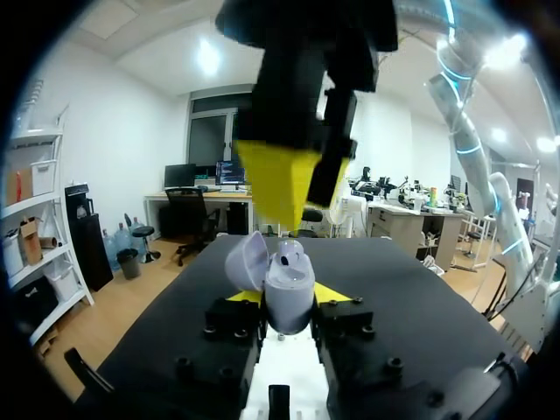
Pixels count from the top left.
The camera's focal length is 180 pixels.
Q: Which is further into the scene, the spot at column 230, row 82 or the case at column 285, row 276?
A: the spot at column 230, row 82
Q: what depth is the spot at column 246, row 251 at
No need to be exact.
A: ~0.1 metres
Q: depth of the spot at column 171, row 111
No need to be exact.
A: ~2.3 metres
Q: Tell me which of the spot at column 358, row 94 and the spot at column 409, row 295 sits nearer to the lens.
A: the spot at column 409, row 295
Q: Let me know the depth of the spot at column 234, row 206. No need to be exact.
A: ~2.3 metres
